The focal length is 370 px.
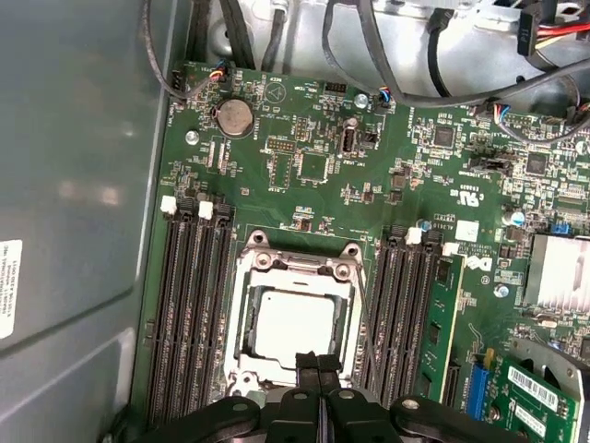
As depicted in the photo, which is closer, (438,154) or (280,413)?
(280,413)

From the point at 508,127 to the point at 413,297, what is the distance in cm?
11.6

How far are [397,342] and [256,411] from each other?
5.38 inches

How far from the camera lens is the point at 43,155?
4.59 inches

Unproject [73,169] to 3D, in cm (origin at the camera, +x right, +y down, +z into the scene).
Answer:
(-8.2, -2.1, 13.3)

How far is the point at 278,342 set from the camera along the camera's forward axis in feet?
0.684

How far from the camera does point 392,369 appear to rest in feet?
0.708

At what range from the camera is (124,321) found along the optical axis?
198mm

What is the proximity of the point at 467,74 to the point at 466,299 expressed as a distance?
0.140m

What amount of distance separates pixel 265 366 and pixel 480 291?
13.6cm

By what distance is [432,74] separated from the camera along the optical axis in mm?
217

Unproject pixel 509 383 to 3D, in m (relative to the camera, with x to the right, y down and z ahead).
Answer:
(0.112, 0.082, 0.189)

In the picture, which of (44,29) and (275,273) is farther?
(275,273)

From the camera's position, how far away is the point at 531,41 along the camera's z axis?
0.180m

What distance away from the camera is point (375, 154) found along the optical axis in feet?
0.704

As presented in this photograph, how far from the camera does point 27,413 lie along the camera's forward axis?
0.424ft

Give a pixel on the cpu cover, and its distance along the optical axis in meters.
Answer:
[247,315], 0.214 meters

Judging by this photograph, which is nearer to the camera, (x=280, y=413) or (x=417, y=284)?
(x=280, y=413)
